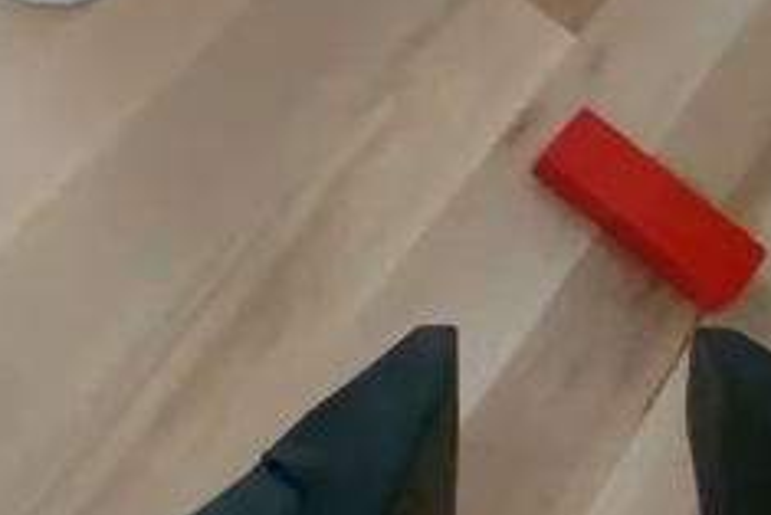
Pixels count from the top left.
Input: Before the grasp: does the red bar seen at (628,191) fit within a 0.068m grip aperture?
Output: yes
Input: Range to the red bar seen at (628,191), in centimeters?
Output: 33.7cm
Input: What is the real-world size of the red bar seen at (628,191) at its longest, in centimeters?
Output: 7.6cm
